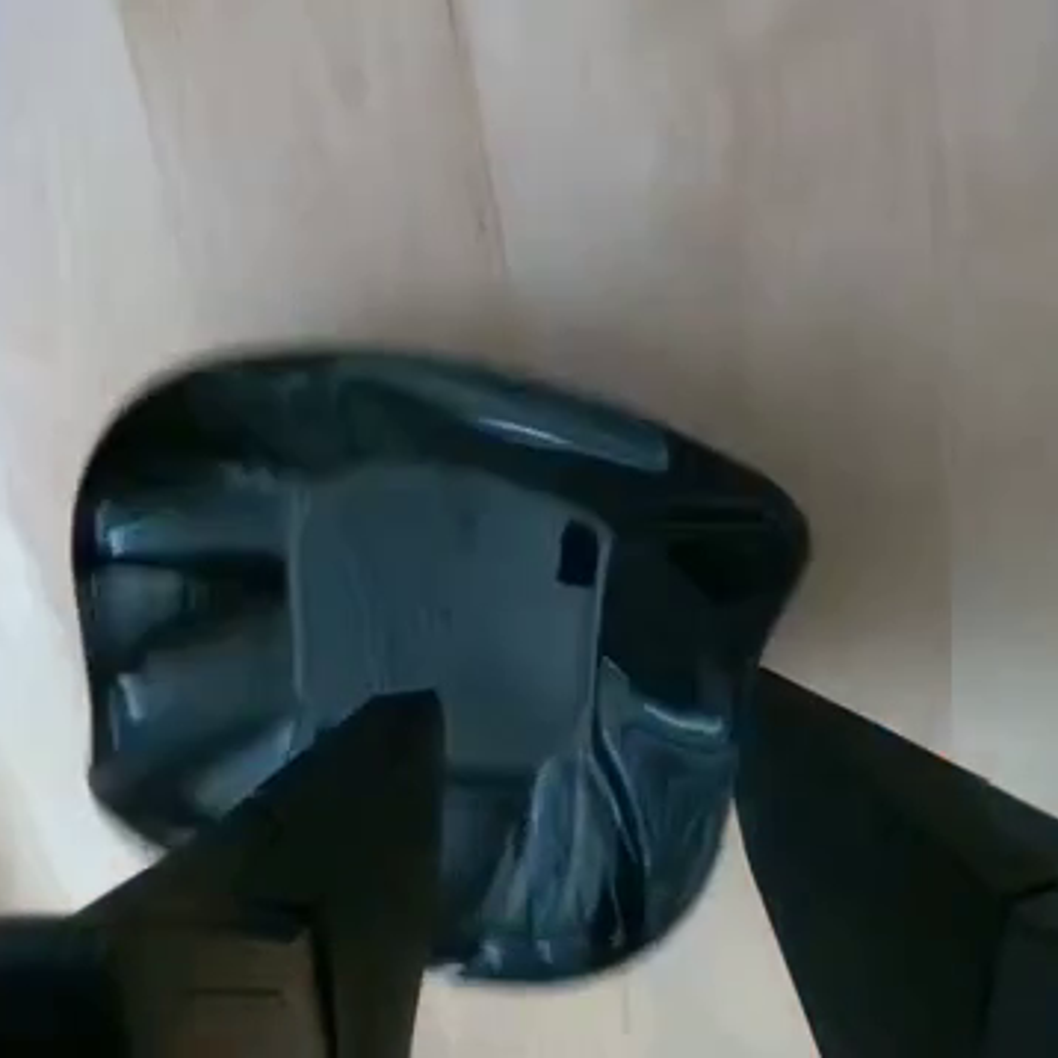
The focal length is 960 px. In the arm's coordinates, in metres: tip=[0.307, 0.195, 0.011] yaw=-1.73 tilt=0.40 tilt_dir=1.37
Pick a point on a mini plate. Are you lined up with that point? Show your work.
Mini plate: at (418, 633)
Where the gripper would land: (574, 702)
Gap right in the image ≈ -0.016 m
Gap up in the image ≈ 0.009 m
Image right, in the arm's axes = (cos(yaw), sin(yaw)) = (cos(-1.73), sin(-1.73)) = (-0.159, -0.987)
Image up, in the arm's axes = (-sin(yaw), cos(yaw)) = (0.987, -0.159)
Move = gap right × image right + gap up × image up = -0.016 × (-0.159, -0.987) + 0.009 × (0.987, -0.159) = (0.011, 0.014) m
New position = tip + move = (0.307, 0.195) + (0.011, 0.014) = (0.318, 0.209) m
Distance to move = √(0.011² + 0.014²) = 0.018 m
Lined up (within 0.02 m)? 0.018 < 0.02, so yes
